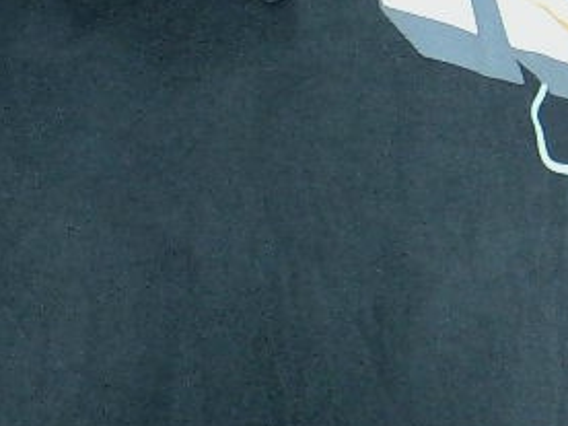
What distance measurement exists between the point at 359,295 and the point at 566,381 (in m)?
0.082

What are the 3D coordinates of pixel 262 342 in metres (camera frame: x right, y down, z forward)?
(-0.006, 0.038, 0.280)

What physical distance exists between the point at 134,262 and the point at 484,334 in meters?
0.121

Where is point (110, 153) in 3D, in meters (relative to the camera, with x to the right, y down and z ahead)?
(-0.050, -0.017, 0.271)

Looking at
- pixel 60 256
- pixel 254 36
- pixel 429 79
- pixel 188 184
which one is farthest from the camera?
pixel 429 79

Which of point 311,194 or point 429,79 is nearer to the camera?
point 311,194

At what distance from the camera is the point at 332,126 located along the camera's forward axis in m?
0.310

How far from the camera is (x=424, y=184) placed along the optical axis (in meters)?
0.322

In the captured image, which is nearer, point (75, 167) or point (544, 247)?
point (75, 167)

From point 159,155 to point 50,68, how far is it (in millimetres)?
40

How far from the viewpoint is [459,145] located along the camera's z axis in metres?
0.332

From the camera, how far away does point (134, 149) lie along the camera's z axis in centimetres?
27.5

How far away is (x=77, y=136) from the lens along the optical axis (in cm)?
26.7

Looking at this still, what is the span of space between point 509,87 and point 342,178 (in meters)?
0.080

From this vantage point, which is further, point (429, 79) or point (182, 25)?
point (429, 79)

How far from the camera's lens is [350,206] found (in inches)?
12.05

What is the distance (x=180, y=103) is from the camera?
286 mm

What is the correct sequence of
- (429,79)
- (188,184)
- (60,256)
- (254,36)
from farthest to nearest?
1. (429,79)
2. (254,36)
3. (188,184)
4. (60,256)

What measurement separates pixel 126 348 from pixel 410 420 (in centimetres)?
9.3

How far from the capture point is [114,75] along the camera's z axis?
0.277m

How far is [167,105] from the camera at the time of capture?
0.283 metres

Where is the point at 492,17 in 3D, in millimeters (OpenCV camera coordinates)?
(73, -69, 352)

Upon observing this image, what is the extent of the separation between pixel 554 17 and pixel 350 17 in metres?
0.085
